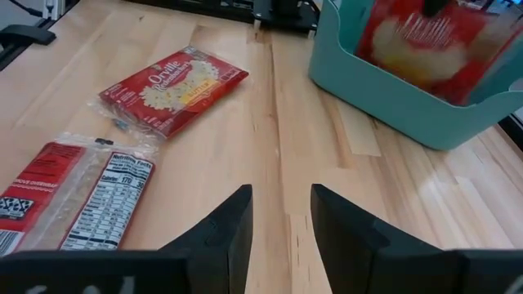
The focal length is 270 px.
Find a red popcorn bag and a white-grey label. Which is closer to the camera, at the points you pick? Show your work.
Red popcorn bag: pixel (438, 49), depth ≈ 32.2 cm
White-grey label: pixel (95, 233), depth ≈ 20.3 cm
Compare the depths: 20.3 < 32.2
Closer: white-grey label
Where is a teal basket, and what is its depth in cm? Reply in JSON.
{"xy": [440, 123], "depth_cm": 32.7}
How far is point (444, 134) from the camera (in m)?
0.333
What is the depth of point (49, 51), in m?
0.351
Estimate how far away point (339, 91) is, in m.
0.386
